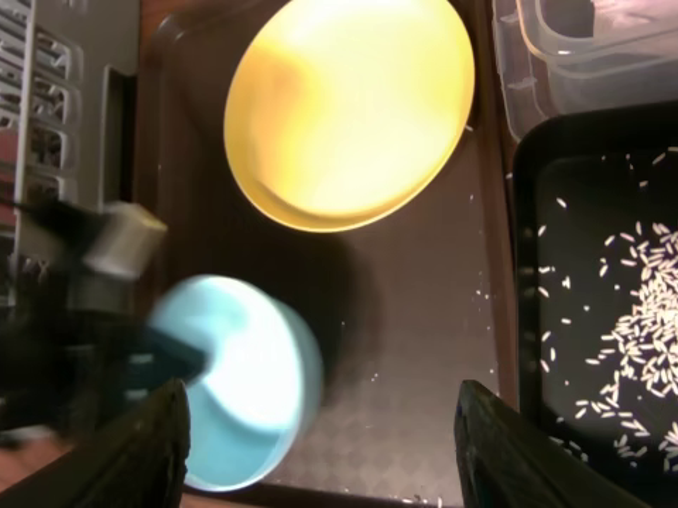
Relative to the gripper, how far over to the left or right is the black tray @ (564, 170)? -> The arm's lateral step to align the jaws with the black tray @ (564, 170) is 5.5 in to the right.
What's the approach-axis offset to the black tray @ (564, 170) from the fingertips? -> The forward distance from the fingertips along the tool axis to the black tray @ (564, 170) is 7.3 in.
Robot, how far up or down in your own frame do you need to shift to line up with the black tray @ (564, 170)? -> Seen from the wrist camera, the black tray @ (564, 170) sits off the gripper axis vertically, at 0.2 in up.
